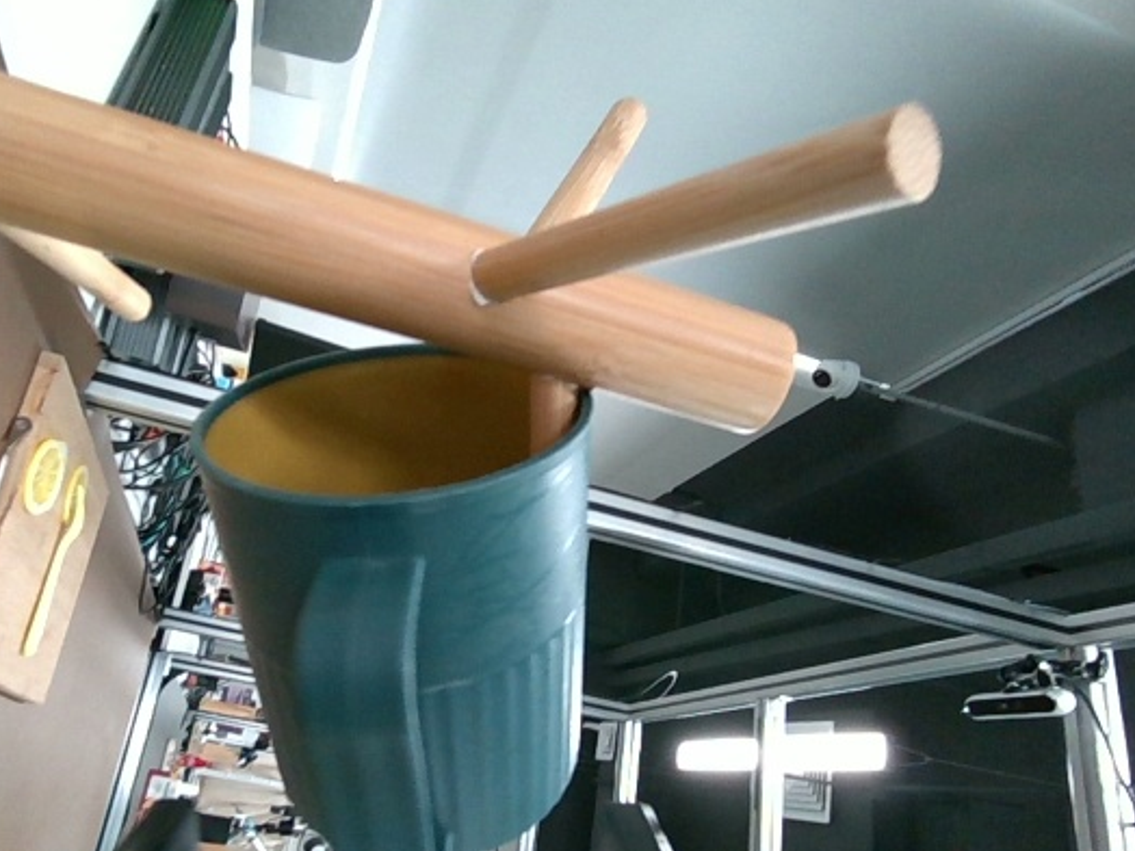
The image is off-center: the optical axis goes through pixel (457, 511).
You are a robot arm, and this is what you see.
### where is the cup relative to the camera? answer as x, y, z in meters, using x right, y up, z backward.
(-0.009, -0.006, -0.142)

